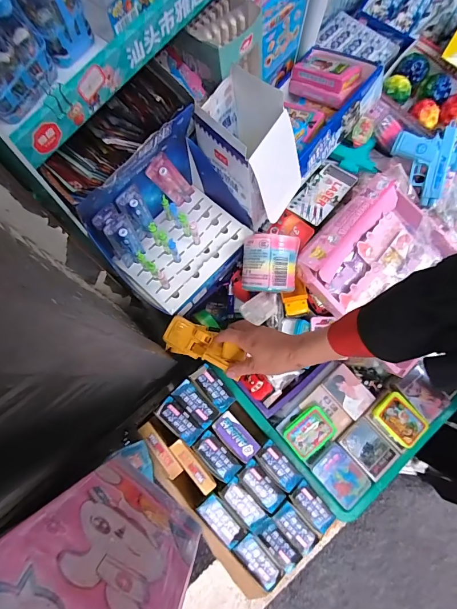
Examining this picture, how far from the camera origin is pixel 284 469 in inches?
22.31

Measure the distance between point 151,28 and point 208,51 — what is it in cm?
18.7

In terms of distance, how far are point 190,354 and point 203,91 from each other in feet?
1.441

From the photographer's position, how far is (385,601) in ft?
2.685

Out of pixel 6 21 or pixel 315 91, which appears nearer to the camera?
pixel 6 21

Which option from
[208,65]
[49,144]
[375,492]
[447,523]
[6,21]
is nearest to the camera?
[6,21]

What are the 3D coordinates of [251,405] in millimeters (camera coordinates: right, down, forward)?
(40, 181, 621)

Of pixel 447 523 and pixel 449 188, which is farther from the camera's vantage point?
pixel 447 523

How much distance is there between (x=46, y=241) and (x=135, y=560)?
10.72 inches

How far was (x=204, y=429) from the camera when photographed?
0.567 m

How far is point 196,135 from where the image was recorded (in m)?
0.556

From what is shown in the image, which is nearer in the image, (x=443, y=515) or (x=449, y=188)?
(x=449, y=188)

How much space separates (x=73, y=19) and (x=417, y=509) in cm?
111.7

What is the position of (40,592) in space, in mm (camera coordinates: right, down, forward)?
(-81, 124, 150)

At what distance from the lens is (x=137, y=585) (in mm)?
191

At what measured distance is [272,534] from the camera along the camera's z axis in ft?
1.816

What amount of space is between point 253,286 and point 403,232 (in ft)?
1.091

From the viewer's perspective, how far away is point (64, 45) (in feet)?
1.091

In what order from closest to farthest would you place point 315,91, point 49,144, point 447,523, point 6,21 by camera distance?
point 6,21
point 49,144
point 315,91
point 447,523

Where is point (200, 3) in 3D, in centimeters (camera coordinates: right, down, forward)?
(-3.1, -34.2, 39.6)

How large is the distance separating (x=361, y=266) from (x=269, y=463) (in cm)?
37.9

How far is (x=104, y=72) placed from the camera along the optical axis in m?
0.349

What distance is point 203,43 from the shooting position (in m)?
0.511
